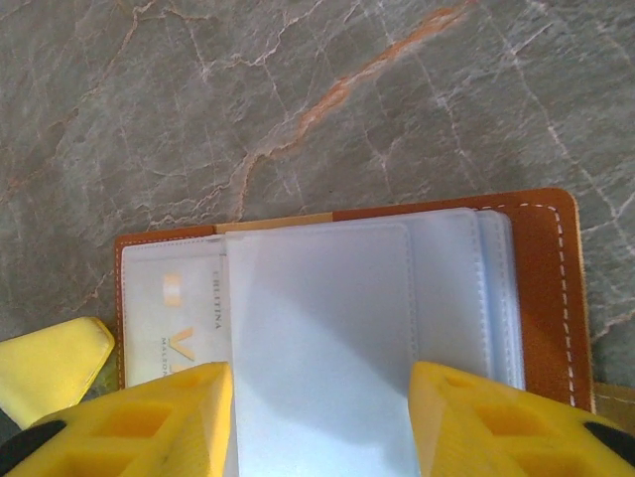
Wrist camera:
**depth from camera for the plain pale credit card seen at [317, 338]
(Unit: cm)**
10.3 cm

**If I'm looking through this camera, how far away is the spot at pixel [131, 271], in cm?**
14.4 cm

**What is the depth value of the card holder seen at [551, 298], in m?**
0.084 m

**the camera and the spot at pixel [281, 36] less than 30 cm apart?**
Yes

